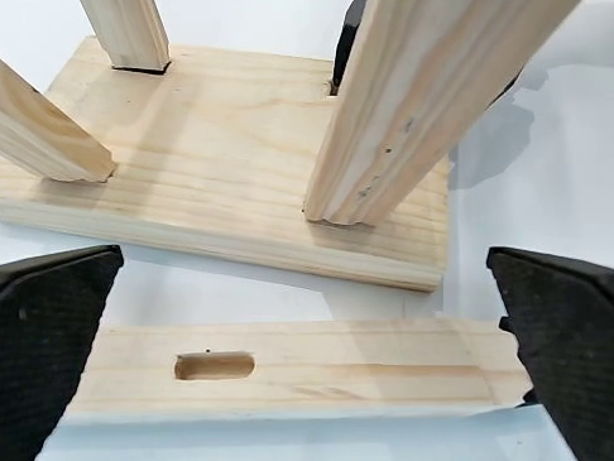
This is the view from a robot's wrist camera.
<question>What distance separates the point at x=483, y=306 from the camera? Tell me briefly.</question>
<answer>The depth is 17.1 centimetres.</answer>
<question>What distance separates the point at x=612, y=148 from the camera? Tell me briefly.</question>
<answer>The depth is 22.5 centimetres.</answer>
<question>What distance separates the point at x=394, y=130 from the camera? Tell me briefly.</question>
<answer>The depth is 10.6 centimetres.</answer>
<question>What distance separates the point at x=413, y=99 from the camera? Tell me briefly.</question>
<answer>The depth is 9.5 centimetres.</answer>
